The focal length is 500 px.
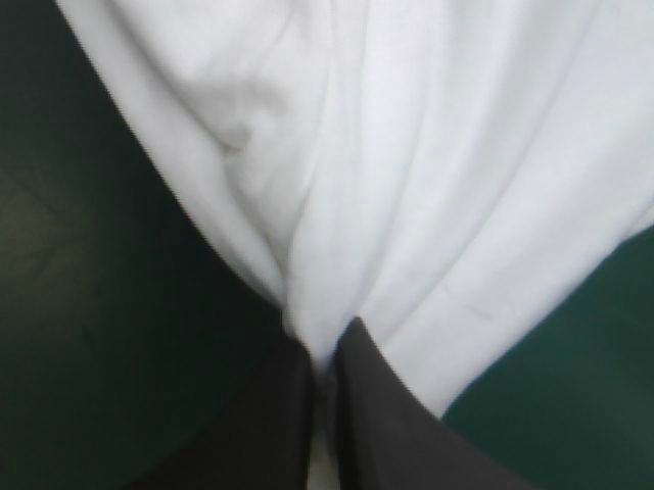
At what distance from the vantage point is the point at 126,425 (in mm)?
166

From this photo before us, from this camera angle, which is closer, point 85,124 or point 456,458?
point 456,458

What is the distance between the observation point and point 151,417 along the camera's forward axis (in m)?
0.167

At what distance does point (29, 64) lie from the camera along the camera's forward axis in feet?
0.445

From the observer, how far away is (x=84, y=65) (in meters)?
0.138

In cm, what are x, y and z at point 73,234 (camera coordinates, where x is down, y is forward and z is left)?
(0.4, 14.9, 7.3)

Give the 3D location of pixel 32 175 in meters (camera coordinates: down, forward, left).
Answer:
(-0.013, 0.143, 0.081)

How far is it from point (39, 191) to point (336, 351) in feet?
0.327

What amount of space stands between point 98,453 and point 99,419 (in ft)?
0.042

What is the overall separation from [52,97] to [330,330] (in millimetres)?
100

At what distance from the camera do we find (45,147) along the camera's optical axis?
141 millimetres

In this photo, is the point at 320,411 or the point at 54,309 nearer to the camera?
the point at 320,411

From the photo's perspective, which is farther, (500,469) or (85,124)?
(85,124)

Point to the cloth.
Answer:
[409, 174]

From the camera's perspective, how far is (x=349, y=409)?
0.080 m

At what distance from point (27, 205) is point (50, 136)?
21 mm

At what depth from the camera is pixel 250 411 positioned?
77mm

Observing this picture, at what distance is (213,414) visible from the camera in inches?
6.71
